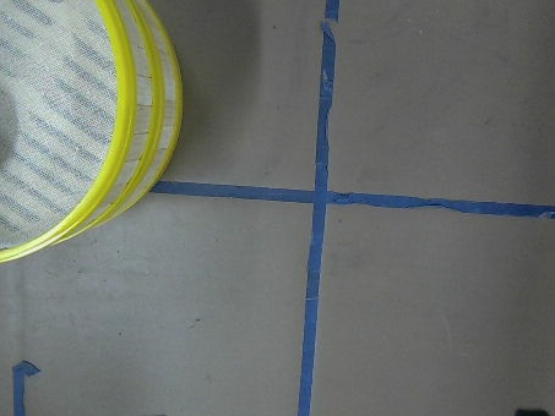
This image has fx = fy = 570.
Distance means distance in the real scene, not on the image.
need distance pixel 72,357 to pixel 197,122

About 9 inches, straight-line.

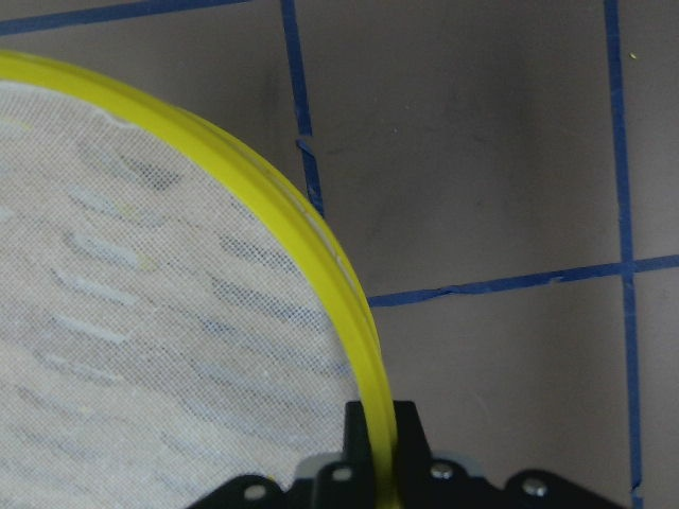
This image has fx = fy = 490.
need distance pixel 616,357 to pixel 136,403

About 15 inches, straight-line.

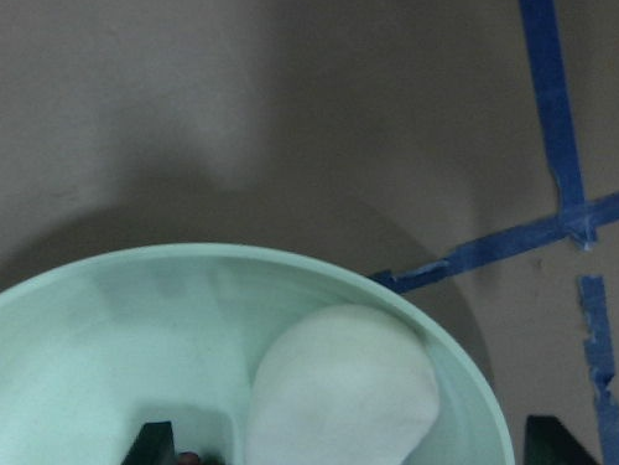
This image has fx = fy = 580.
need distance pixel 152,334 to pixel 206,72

About 3 inches, straight-line.

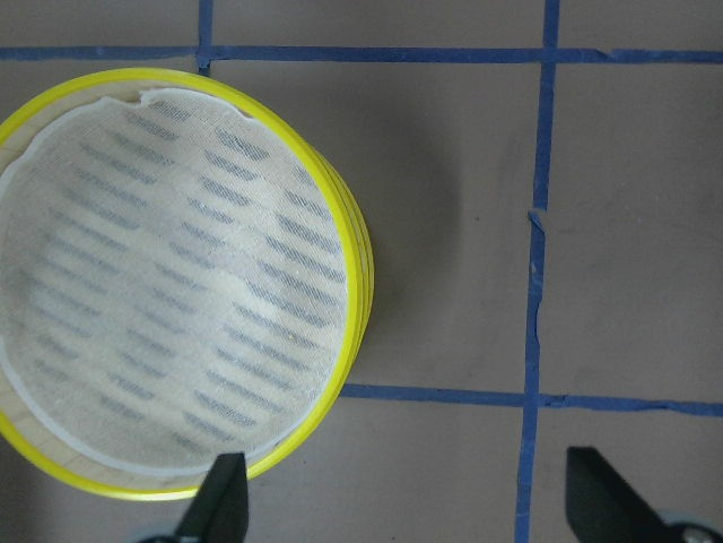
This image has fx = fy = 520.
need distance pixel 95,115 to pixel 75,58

About 6 inches, straight-line.

